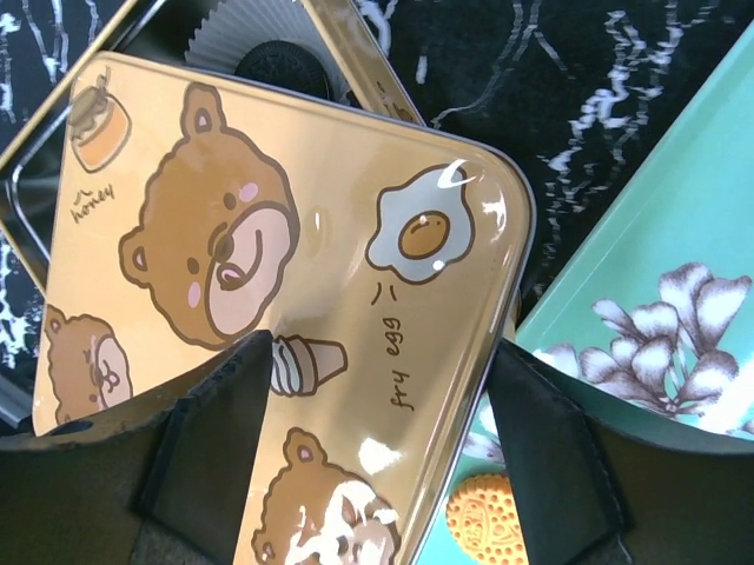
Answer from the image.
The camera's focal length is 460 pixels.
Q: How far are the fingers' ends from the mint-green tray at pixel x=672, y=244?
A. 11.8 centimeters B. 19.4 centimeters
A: A. 11.8 centimeters
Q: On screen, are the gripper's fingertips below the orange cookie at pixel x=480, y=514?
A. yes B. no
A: B. no
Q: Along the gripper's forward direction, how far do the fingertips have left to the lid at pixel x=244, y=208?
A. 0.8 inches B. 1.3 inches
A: B. 1.3 inches
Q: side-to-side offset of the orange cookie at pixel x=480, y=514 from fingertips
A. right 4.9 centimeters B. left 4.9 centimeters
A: A. right 4.9 centimeters
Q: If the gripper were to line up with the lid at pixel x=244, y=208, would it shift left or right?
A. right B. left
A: B. left
